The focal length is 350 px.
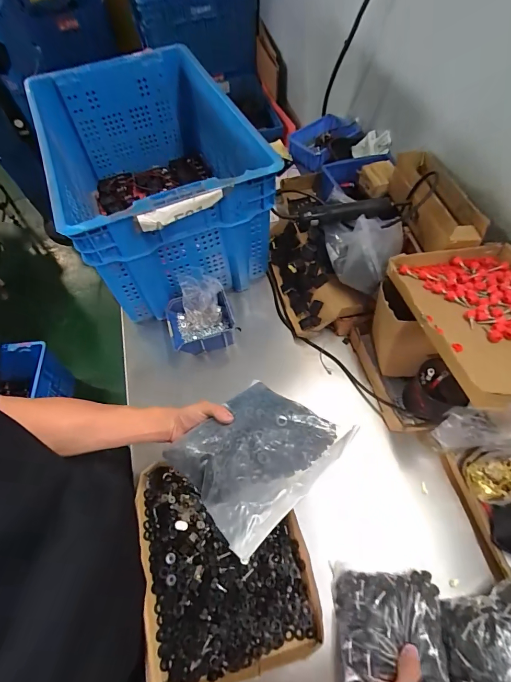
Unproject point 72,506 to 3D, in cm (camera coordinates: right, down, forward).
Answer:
(-21.0, 19.0, 39.9)

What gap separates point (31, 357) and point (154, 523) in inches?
39.94

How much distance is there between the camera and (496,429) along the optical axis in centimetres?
56.5

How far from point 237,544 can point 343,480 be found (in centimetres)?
50.3

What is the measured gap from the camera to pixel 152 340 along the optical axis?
0.832m

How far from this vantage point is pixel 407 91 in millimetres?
928

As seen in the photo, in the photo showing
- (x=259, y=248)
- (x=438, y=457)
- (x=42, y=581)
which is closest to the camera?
(x=42, y=581)

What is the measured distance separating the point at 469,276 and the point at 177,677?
2.564 ft

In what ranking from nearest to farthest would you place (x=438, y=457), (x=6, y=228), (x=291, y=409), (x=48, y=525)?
(x=48, y=525) < (x=291, y=409) < (x=438, y=457) < (x=6, y=228)

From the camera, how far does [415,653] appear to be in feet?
1.488

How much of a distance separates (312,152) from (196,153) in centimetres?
36.4

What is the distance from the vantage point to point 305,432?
480 mm

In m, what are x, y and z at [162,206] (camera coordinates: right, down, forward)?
(-0.153, -0.221, 0.569)

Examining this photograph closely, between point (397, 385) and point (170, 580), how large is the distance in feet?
1.755

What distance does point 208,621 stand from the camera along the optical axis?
0.515 meters

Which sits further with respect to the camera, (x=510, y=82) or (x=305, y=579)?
(x=510, y=82)

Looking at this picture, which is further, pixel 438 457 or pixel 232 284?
pixel 232 284

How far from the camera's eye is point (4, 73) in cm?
140.2

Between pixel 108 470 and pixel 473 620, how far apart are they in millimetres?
576

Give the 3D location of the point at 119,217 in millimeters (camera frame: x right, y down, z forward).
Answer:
(-219, -199, 560)

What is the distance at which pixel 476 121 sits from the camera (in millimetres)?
983

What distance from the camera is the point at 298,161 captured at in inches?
43.84
